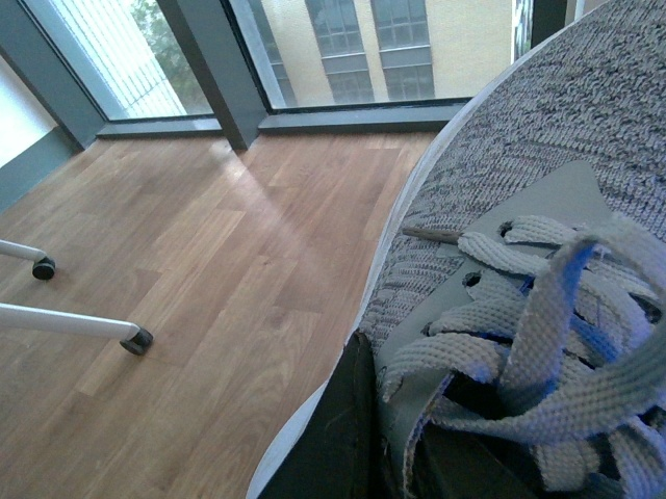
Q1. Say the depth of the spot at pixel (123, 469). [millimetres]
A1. About 680 mm

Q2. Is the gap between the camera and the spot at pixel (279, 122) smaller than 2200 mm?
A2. Yep

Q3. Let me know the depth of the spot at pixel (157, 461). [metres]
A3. About 0.672 m

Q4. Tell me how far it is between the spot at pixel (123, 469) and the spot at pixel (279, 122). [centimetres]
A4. About 110.4 cm

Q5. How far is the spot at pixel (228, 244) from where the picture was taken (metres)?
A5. About 1.043 m

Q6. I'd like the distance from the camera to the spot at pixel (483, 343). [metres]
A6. About 0.069 m

